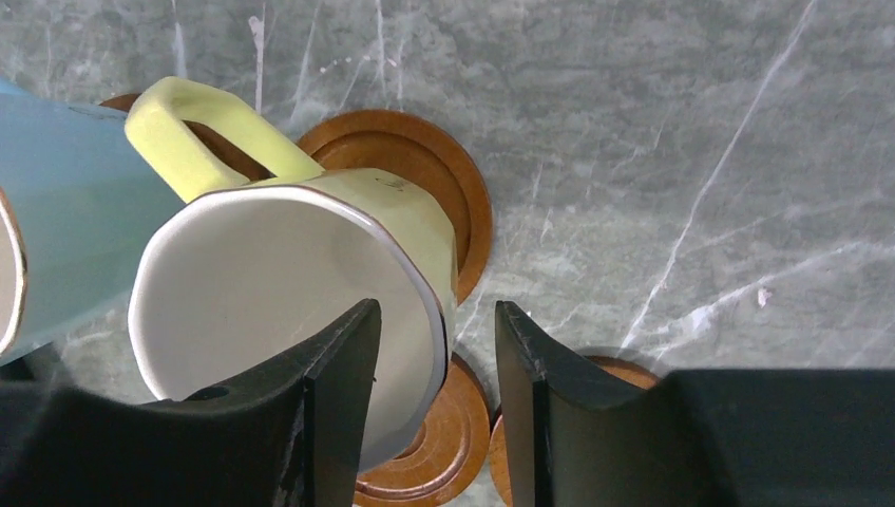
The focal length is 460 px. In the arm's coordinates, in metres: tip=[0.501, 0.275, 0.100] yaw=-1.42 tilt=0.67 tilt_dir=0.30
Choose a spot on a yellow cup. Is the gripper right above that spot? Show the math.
Yellow cup: at (209, 312)
Going straight down, the gripper lands at: (462, 258)
Offset right in the picture: about -0.062 m
Offset up in the picture: about 0.004 m
Picture right, in the arm's axes = (cos(yaw), sin(yaw)) = (cos(-1.42), sin(-1.42)) = (0.150, -0.989)
Picture up, in the arm's axes = (-sin(yaw), cos(yaw)) = (0.989, 0.150)
Move = offset right * picture right + offset up * picture up = -0.062 * (0.150, -0.989) + 0.004 * (0.989, 0.150) = (-0.005, 0.062) m
Target = tip + move = (0.501, 0.275) + (-0.005, 0.062) = (0.496, 0.337) m
Length of the move = sqrt((-0.005)^2 + 0.062^2) = 0.062 m
Lined up (within 0.02 m)? 0.062 >= 0.02, so no
